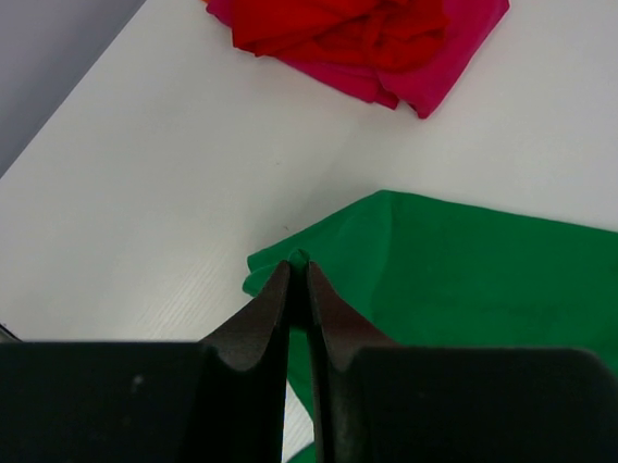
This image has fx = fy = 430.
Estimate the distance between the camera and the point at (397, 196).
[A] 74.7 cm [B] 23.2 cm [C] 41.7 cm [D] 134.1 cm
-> C
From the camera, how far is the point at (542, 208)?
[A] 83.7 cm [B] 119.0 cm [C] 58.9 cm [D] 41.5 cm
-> D
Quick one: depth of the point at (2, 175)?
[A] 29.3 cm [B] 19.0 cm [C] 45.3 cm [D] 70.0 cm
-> C
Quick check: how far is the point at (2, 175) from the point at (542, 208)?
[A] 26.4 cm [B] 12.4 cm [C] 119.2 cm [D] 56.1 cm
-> D
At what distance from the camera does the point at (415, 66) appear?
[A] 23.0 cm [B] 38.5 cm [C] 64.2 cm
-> B
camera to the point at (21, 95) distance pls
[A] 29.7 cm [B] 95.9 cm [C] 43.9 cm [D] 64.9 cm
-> C
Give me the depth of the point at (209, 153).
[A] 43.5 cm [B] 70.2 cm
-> A
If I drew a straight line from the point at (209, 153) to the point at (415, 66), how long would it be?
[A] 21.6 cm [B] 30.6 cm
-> A
